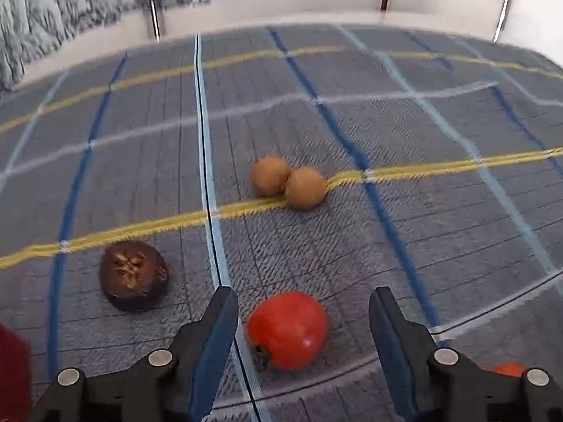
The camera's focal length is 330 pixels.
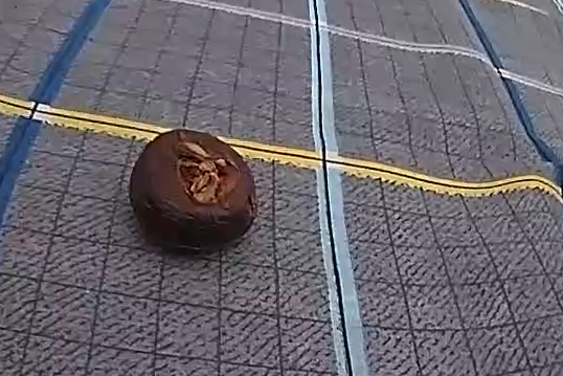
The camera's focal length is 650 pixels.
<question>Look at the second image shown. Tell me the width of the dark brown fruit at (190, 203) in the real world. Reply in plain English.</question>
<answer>Probably around 1.4 inches.</answer>
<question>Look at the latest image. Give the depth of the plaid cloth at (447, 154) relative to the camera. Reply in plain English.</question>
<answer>10.1 inches or so.</answer>
